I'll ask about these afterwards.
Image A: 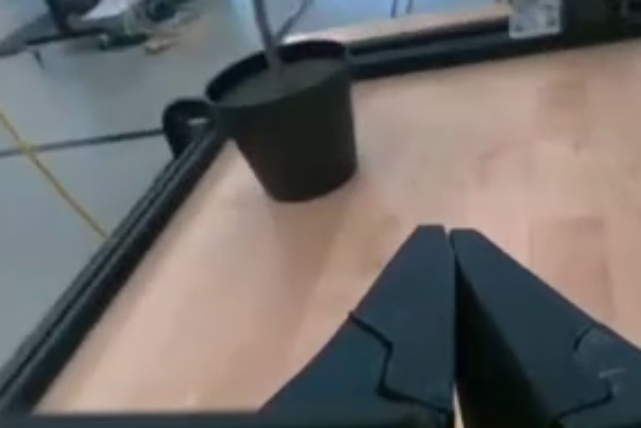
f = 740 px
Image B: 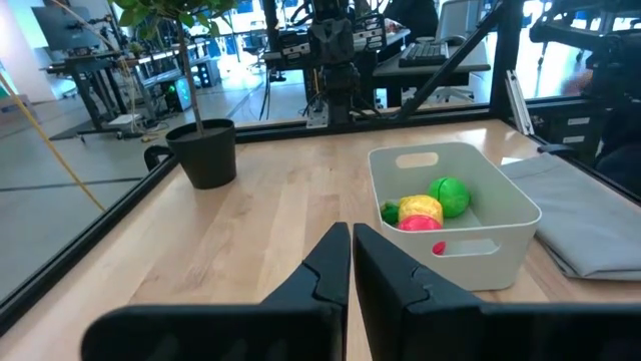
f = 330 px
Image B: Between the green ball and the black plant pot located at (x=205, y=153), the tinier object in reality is the green ball.
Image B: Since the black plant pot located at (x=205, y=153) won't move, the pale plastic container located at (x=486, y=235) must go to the left in the image to meet it.
